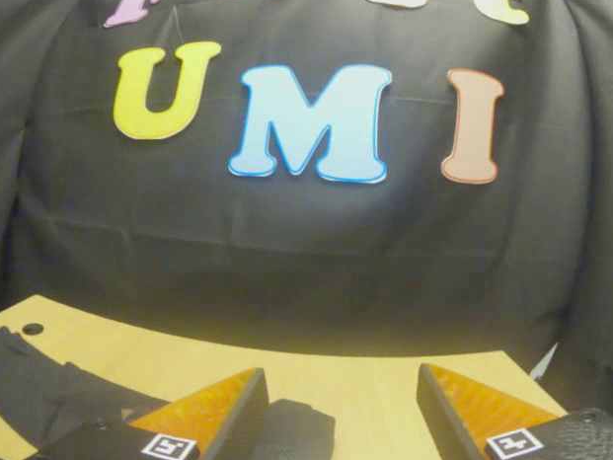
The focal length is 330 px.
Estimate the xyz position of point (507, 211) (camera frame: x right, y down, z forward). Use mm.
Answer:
(420, -50, 590)

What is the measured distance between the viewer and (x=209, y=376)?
0.51 metres

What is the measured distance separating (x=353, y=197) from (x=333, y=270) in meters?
0.18

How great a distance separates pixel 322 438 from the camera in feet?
1.12

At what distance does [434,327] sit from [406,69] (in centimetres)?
64.3

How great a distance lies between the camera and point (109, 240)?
29.59 inches

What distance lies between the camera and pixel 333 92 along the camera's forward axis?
0.60m

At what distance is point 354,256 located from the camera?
67.6 centimetres

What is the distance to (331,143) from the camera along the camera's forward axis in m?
0.62

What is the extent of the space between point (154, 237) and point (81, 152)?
36.4cm

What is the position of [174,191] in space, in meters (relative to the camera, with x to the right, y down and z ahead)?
(-0.305, -0.102, 0.705)

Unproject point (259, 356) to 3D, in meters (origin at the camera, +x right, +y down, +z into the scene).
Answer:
(-0.098, 0.283, 0.598)

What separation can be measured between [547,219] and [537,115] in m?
0.25

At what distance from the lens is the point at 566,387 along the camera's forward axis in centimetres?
52.0

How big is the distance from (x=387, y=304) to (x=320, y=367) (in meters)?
0.23

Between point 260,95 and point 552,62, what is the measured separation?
64.2 centimetres

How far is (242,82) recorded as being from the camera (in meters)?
0.63

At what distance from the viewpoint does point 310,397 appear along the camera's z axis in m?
0.46
